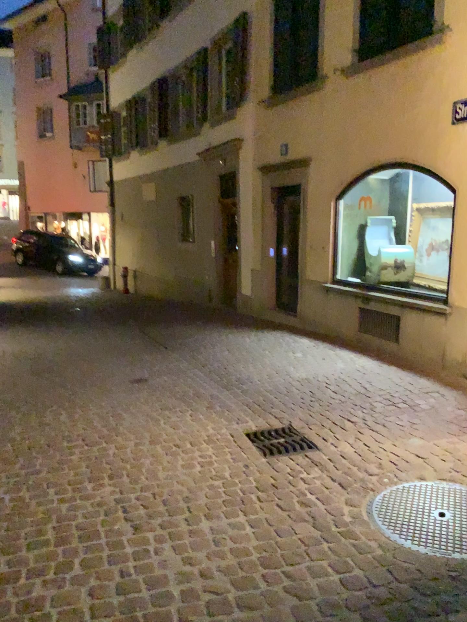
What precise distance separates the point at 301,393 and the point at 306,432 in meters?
0.87

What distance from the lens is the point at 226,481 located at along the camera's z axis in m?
2.93

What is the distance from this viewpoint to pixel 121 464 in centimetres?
313

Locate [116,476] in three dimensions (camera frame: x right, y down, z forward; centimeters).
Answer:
(-67, 99, 296)

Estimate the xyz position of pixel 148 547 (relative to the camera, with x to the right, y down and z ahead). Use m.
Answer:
(-0.37, 1.07, 2.27)

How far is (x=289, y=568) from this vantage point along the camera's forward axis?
2.14 metres

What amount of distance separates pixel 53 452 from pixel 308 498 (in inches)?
65.2

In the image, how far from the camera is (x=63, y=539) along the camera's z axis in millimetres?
2311

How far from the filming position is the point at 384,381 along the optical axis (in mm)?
4742

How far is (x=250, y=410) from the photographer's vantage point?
164 inches

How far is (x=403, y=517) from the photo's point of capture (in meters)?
2.53

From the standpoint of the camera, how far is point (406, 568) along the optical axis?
2137mm

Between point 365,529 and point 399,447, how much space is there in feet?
3.44

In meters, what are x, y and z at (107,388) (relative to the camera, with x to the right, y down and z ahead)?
(-1.14, 0.77, 4.68)

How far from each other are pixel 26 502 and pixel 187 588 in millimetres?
1072

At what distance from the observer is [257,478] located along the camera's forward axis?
2961mm
